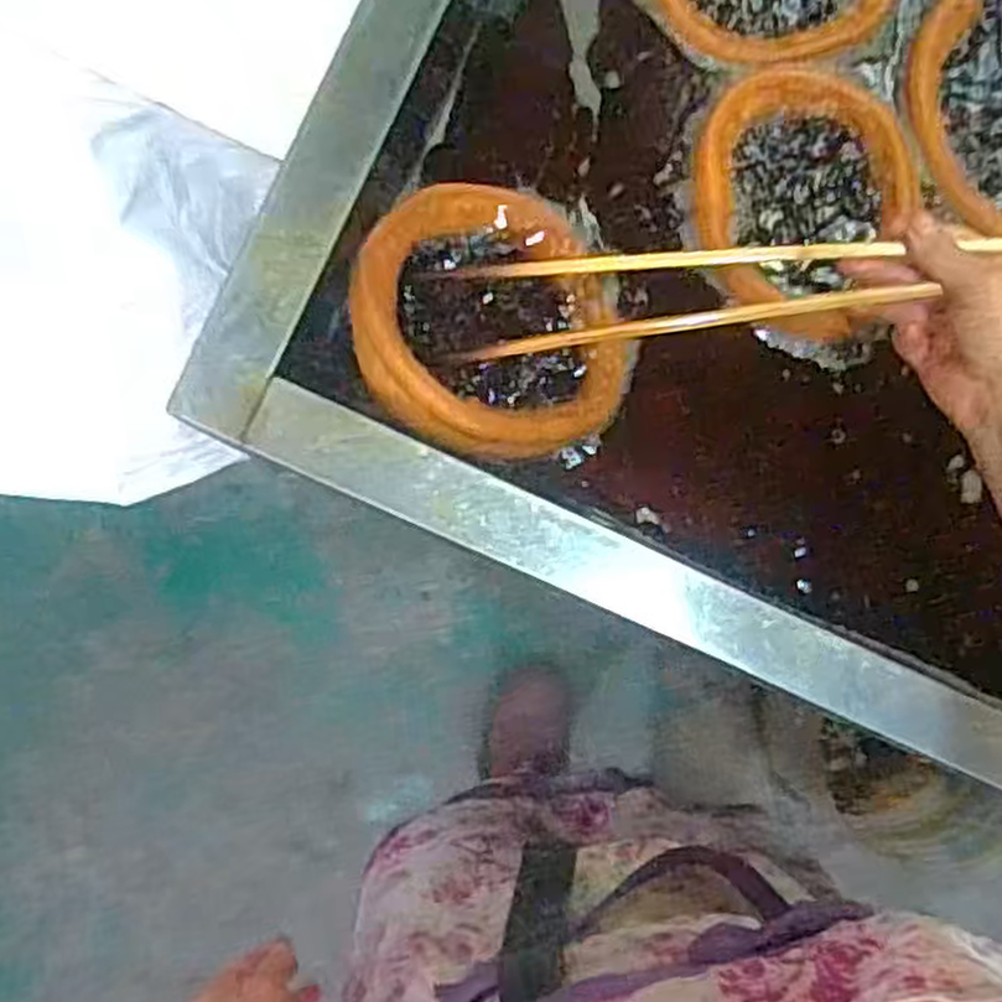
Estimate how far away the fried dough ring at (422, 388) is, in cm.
56.1
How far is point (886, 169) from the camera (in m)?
0.595
